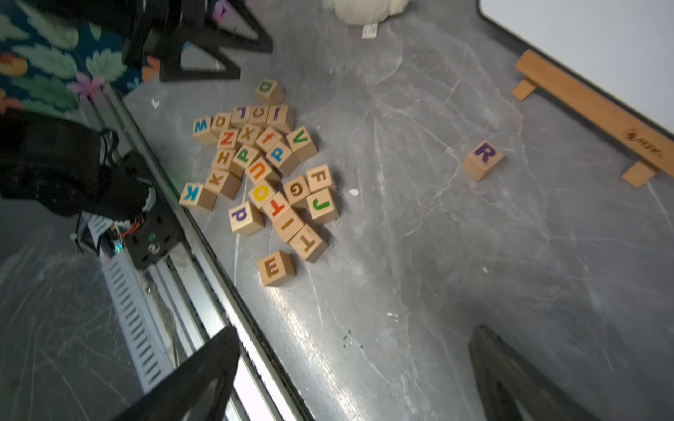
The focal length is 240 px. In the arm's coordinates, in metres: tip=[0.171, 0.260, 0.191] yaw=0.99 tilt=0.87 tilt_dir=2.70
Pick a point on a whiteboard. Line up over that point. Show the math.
Whiteboard: at (609, 40)
Where the gripper would land: (375, 322)
Error right in the image ≈ 0.247 m
Error up in the image ≈ 0.243 m
Image right, in the arm's axes = (cos(yaw), sin(yaw)) = (cos(0.99), sin(0.99)) = (0.549, 0.836)
Image up, in the arm's axes = (-sin(yaw), cos(yaw)) = (-0.836, 0.549)
Move = error right × image right + error up × image up = 0.247 × (0.549, 0.836) + 0.243 × (-0.836, 0.549) = (-0.068, 0.340) m
New position = tip + move = (0.171, 0.260) + (-0.068, 0.340) = (0.103, 0.600) m
Distance to move = √((-0.068)² + 0.340²) = 0.347 m
Already lined up (within 0.02 m)? 0.347 ≥ 0.02, so no
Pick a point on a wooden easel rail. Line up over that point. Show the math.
Wooden easel rail: at (546, 76)
Where the gripper would land: (375, 322)
Error right in the image ≈ 0.208 m
Error up in the image ≈ 0.244 m
Image right, in the arm's axes = (cos(yaw), sin(yaw)) = (cos(0.99), sin(0.99)) = (0.549, 0.836)
Image up, in the arm's axes = (-sin(yaw), cos(yaw)) = (-0.836, 0.549)
Move = error right × image right + error up × image up = 0.208 × (0.549, 0.836) + 0.244 × (-0.836, 0.549) = (-0.090, 0.308) m
New position = tip + move = (0.171, 0.260) + (-0.090, 0.308) = (0.081, 0.568) m
Distance to move = √((-0.090)² + 0.308²) = 0.321 m
Already lined up (within 0.02 m)? 0.321 ≥ 0.02, so no
